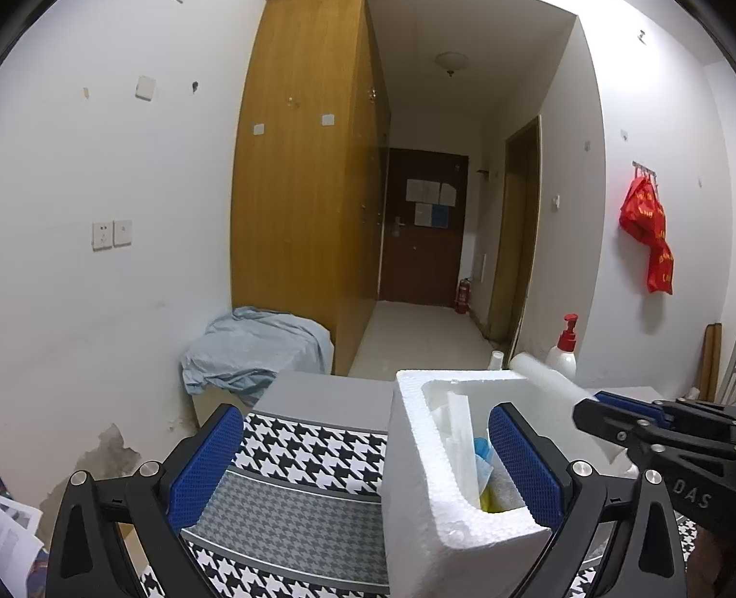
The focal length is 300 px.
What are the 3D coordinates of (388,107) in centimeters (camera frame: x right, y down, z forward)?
(24.3, -229.9, 303.7)

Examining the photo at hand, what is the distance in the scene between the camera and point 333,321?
146.2 centimetres

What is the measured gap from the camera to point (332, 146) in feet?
4.11

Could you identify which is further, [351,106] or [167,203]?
[351,106]

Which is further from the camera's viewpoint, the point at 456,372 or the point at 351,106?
the point at 351,106

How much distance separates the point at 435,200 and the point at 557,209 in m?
2.21

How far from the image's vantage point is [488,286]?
2.96m

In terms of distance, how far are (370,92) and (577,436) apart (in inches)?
85.37

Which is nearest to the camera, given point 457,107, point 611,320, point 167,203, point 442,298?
point 167,203

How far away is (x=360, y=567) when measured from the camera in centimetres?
19.0

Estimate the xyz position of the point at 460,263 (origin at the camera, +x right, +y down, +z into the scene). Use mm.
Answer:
(1213, -481, 3769)

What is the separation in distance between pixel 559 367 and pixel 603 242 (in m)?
1.20

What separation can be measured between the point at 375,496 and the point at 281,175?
4.537 feet

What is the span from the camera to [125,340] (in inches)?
29.97

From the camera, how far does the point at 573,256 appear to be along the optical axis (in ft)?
4.50

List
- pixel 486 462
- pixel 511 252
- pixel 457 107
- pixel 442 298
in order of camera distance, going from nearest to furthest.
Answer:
pixel 486 462 → pixel 511 252 → pixel 457 107 → pixel 442 298

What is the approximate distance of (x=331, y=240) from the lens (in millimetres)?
1365

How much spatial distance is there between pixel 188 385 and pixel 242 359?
0.26 meters

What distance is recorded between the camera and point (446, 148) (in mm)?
3432

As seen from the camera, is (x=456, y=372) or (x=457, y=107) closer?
(x=456, y=372)

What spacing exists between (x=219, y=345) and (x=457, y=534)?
1.25 m

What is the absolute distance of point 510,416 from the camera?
0.305 ft

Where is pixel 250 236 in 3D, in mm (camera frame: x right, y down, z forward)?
(-592, -320, 1404)
